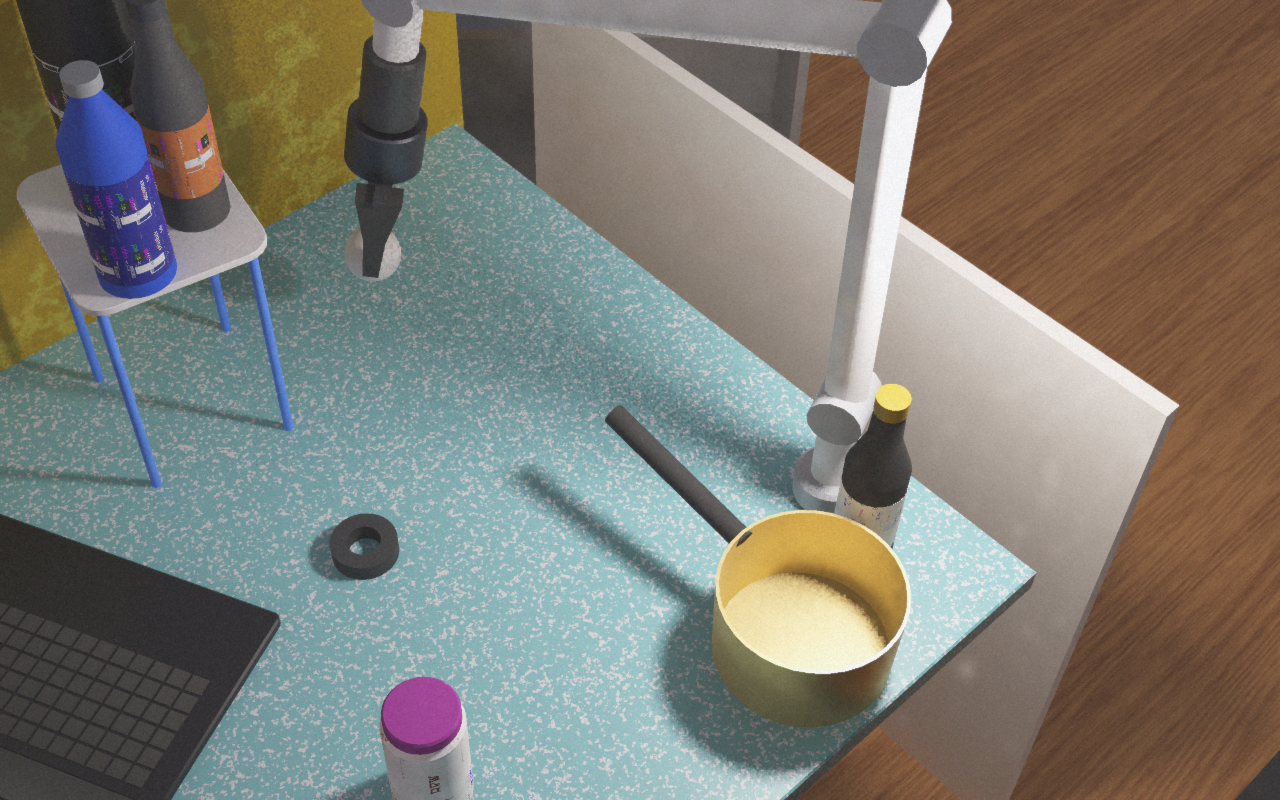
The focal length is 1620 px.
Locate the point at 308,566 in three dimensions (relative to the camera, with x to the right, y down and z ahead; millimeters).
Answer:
(-311, 156, 1525)

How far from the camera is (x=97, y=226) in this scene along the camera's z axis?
1321 millimetres

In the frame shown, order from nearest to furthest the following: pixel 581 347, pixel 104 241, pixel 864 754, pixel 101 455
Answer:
pixel 104 241 → pixel 101 455 → pixel 581 347 → pixel 864 754

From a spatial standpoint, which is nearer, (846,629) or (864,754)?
(846,629)

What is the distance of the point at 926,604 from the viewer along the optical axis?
4.974 feet

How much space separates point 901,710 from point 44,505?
3.758 feet

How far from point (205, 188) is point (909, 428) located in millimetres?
822

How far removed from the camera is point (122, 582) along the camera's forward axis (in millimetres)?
1494

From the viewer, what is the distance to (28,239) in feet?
5.238

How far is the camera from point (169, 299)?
174.5 centimetres

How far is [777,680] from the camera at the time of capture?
137.8 cm

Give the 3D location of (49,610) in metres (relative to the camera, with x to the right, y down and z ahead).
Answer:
(-0.535, 0.191, 1.472)

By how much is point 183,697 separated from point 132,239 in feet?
1.314

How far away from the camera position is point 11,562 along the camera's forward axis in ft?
4.937

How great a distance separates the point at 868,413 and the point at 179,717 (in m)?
0.665

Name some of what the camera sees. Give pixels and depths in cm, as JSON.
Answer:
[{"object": "jar", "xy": [426, 742], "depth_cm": 125.7}]

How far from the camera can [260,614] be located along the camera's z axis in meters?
1.475

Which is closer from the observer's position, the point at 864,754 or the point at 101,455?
the point at 101,455
